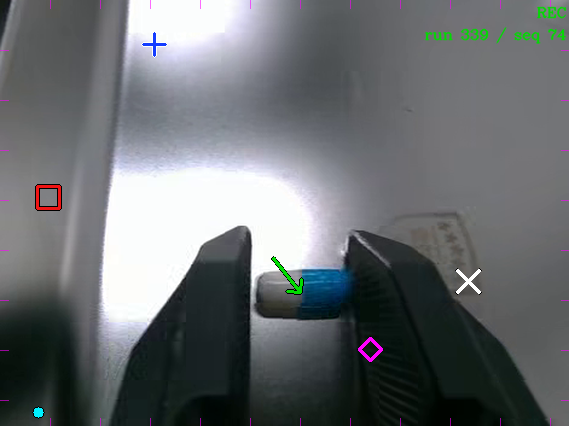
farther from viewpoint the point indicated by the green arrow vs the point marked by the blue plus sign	point marked by the blue plus sign
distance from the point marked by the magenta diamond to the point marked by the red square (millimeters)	73
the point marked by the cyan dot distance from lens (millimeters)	84
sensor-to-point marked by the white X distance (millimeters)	106
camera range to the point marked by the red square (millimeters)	99
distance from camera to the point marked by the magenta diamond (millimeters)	85
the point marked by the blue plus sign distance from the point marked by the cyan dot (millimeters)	94
